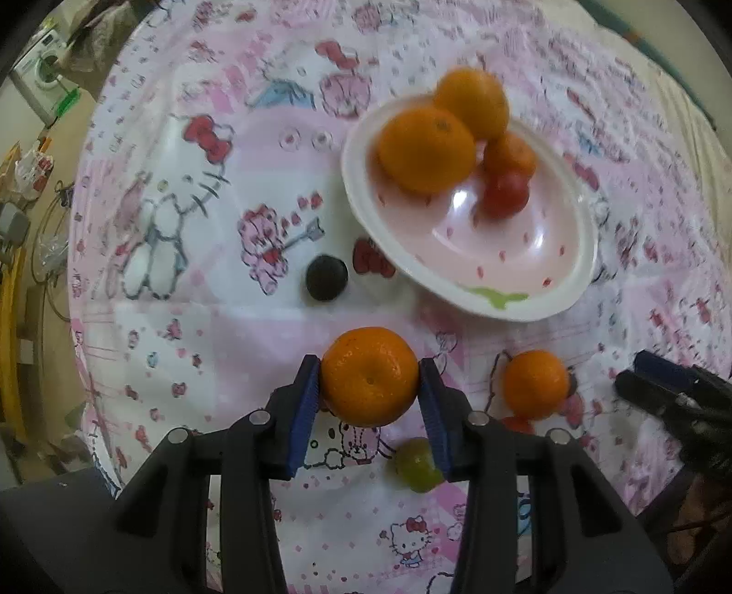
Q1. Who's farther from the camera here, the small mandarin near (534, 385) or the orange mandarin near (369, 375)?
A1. The small mandarin.

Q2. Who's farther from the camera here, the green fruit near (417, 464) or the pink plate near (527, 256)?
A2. The pink plate.

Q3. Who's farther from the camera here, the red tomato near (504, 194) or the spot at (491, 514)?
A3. The red tomato near (504, 194).

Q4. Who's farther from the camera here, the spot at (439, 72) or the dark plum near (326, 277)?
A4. The spot at (439, 72).

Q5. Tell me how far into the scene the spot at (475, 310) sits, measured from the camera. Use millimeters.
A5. 136 mm.

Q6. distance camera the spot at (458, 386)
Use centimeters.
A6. 15.6 cm.

